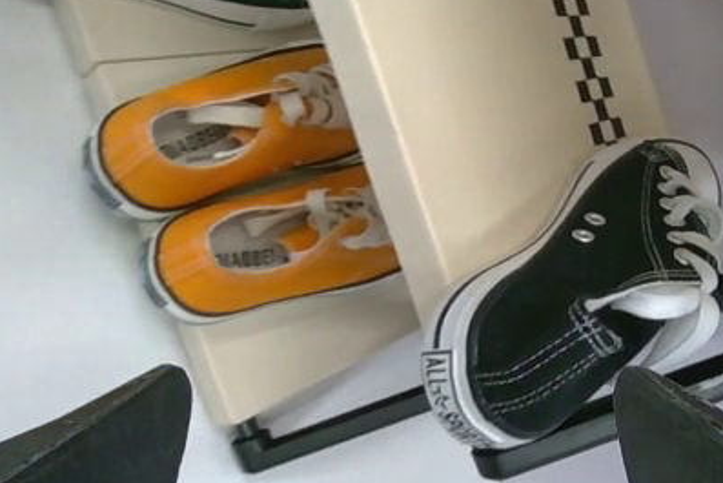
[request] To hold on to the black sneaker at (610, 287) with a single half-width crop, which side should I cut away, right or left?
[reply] left
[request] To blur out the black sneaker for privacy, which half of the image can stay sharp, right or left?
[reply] left
